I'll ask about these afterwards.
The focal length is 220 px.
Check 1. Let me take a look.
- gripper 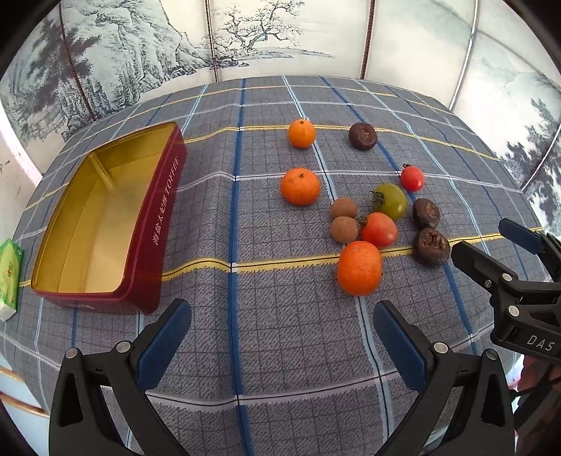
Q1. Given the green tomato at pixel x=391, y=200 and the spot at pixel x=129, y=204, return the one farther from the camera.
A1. spot at pixel x=129, y=204

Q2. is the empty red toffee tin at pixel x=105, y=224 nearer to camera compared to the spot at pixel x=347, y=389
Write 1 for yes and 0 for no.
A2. 0

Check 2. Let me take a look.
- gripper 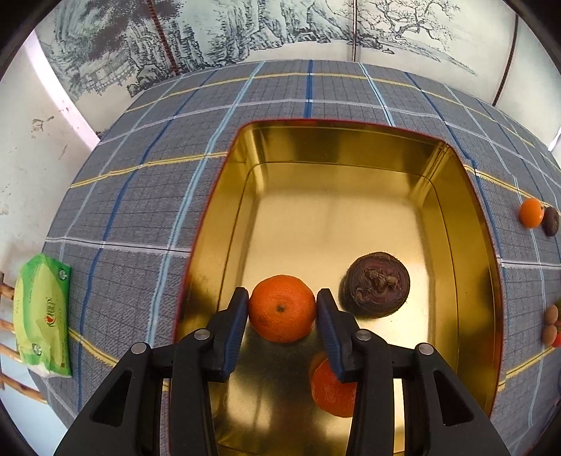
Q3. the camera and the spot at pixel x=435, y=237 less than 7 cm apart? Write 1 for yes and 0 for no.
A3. 0

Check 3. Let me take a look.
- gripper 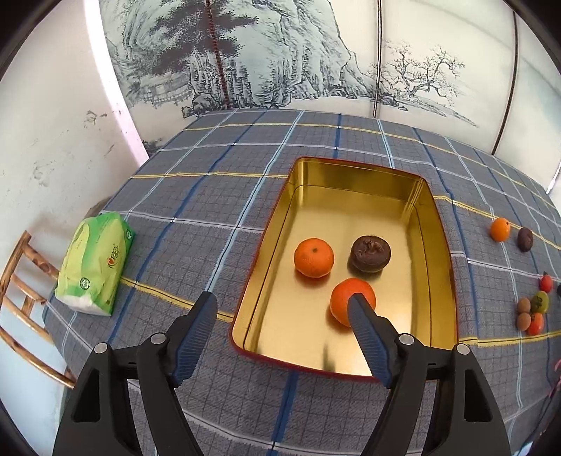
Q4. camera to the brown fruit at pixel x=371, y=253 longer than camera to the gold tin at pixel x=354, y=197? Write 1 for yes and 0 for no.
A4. 0

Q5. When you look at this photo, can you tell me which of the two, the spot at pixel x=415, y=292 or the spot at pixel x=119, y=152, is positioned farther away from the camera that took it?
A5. spot at pixel x=119, y=152

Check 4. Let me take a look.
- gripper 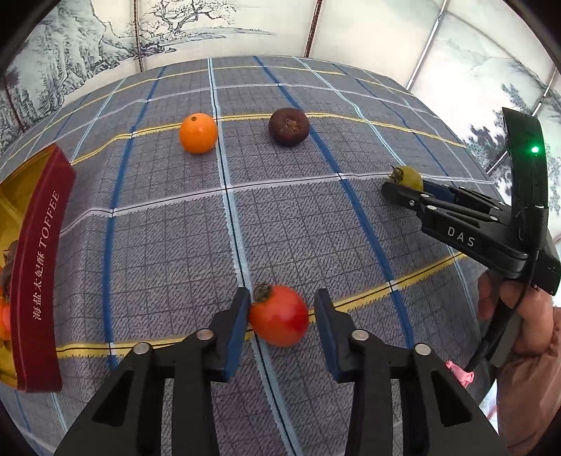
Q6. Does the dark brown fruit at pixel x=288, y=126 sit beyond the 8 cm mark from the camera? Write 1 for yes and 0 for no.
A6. 1

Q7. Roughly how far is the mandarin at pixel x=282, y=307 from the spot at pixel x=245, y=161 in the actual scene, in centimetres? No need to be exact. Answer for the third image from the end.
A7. 11

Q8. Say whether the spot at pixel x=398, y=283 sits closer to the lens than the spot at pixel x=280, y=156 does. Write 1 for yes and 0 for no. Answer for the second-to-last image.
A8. 1

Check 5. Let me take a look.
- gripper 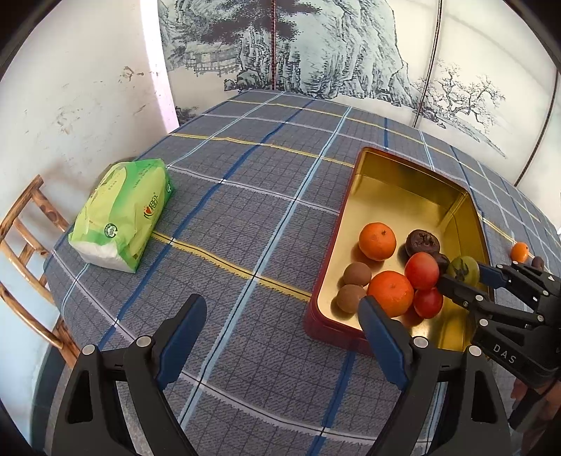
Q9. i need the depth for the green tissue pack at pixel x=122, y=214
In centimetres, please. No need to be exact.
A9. 17

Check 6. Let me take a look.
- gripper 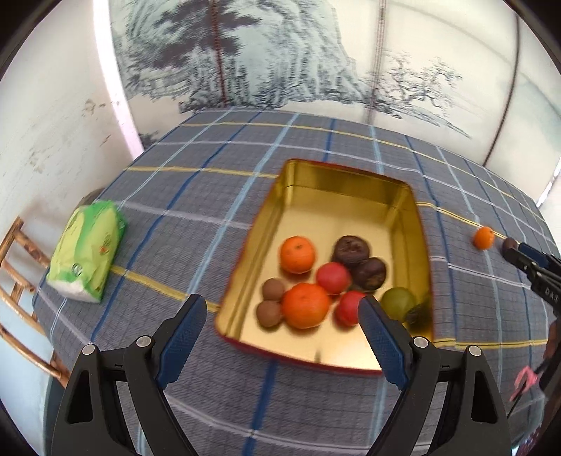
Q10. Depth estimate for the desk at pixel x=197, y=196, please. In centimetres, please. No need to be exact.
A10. 31

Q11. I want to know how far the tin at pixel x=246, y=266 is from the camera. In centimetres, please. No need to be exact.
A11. 20

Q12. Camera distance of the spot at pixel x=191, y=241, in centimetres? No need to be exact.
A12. 25

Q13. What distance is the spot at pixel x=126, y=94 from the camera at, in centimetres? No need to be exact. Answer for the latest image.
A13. 59

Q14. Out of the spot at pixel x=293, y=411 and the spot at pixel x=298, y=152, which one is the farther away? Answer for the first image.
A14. spot at pixel x=298, y=152

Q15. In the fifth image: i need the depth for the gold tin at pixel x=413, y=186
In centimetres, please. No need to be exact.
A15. 26

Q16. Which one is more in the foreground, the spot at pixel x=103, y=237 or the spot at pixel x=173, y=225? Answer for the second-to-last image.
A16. spot at pixel x=103, y=237

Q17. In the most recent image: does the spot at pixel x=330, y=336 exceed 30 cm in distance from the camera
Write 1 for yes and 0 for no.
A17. 0

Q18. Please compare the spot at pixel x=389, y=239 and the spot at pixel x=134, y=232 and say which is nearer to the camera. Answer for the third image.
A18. spot at pixel x=389, y=239

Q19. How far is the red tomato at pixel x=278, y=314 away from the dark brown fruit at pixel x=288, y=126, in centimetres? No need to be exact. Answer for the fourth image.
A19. 17

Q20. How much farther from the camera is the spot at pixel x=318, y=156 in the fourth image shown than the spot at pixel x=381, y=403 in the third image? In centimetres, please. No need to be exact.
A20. 8

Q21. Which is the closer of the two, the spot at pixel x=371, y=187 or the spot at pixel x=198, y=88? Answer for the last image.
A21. spot at pixel x=371, y=187

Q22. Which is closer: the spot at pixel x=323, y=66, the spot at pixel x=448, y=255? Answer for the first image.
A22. spot at pixel x=448, y=255

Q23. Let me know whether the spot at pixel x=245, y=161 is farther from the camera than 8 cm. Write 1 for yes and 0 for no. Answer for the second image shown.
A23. 1

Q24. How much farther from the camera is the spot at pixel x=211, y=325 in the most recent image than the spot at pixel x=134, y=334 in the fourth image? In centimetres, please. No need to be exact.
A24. 8

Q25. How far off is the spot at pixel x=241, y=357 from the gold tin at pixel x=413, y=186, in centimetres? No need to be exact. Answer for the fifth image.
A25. 30

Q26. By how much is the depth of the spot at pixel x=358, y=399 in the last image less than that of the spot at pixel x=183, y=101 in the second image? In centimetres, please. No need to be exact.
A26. 15

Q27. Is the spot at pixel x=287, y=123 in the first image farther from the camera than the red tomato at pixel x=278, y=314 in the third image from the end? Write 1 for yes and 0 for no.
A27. 1

